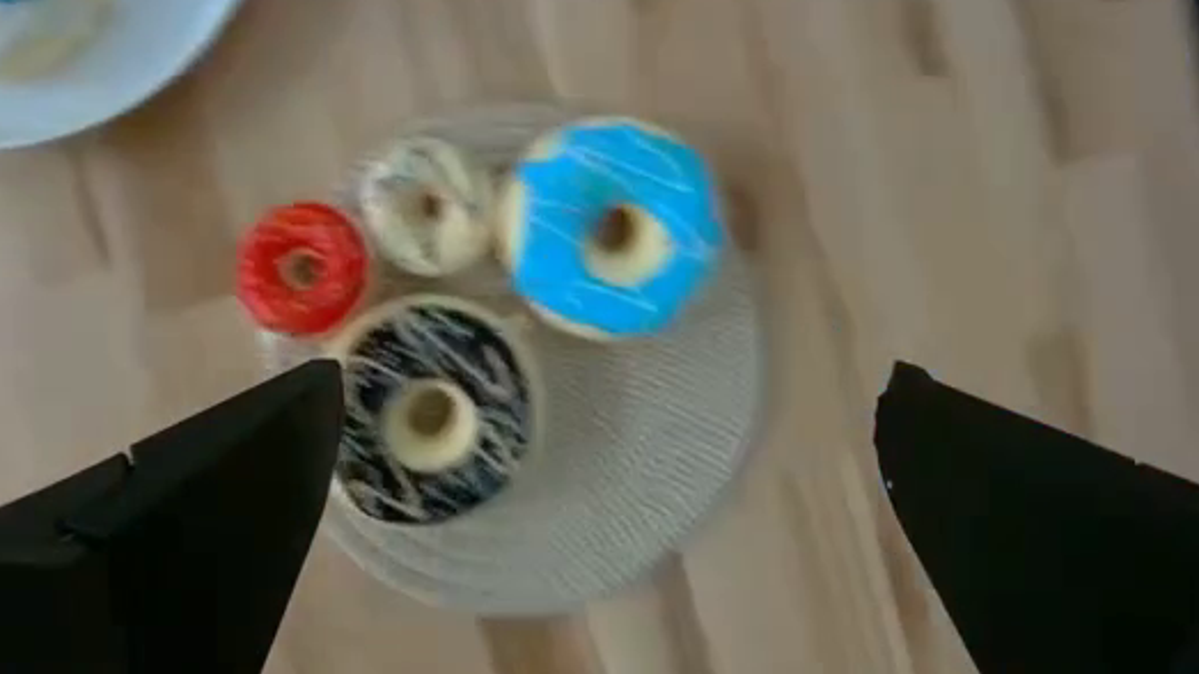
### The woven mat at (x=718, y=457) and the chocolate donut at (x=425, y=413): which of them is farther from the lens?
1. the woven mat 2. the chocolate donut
1

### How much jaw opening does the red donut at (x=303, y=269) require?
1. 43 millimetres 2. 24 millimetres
1

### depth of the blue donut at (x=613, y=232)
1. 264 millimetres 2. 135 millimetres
1

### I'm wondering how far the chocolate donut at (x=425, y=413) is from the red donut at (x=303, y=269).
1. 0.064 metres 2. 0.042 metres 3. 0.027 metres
1

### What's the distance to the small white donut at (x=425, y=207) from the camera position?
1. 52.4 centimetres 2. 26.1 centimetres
2

